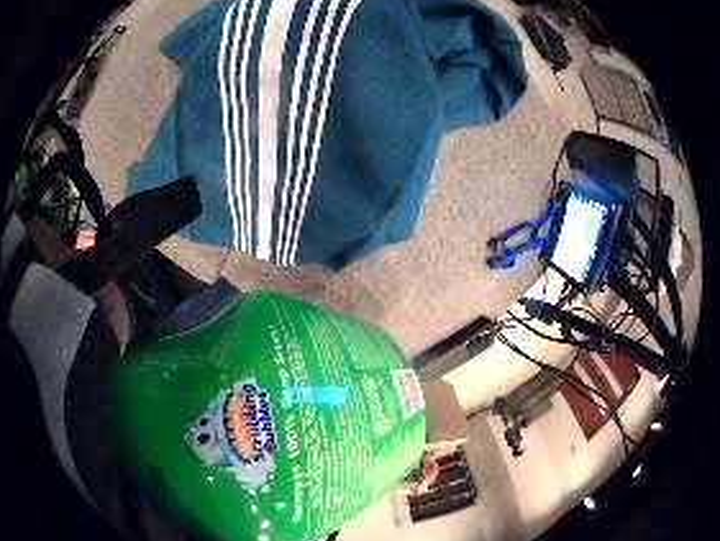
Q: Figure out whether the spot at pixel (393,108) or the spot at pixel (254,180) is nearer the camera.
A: The spot at pixel (393,108)
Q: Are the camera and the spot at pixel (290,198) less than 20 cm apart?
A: Yes
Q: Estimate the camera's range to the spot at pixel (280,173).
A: 10.5 cm
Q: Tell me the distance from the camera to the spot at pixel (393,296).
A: 23.1 cm
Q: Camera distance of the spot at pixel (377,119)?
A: 6.6 cm
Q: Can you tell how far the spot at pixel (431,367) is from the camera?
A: 28.4 cm
